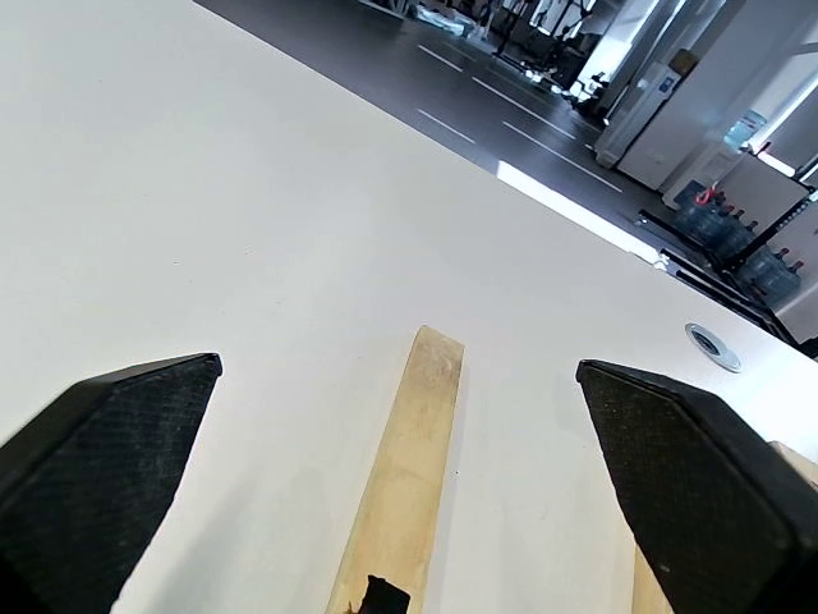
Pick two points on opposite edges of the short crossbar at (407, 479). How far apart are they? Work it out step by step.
Real size ≈ 2.7 cm
Opposite edges: (371, 468), (441, 490)
Size in the image = √((441 − 371)² + (490 − 468)²) = 73 px
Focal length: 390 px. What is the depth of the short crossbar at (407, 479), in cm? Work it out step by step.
Distance = focal length × real size ÷ size in the image = 390 × 2.7 ÷ 73 = 14.4 cm
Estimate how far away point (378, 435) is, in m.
0.16
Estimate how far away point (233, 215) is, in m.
0.21
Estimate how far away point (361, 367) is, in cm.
17.9
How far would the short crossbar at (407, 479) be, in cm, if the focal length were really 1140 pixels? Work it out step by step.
Distance = focal length × real size ÷ size in the image = 1140 × 2.7 ÷ 73 = 42.2 cm
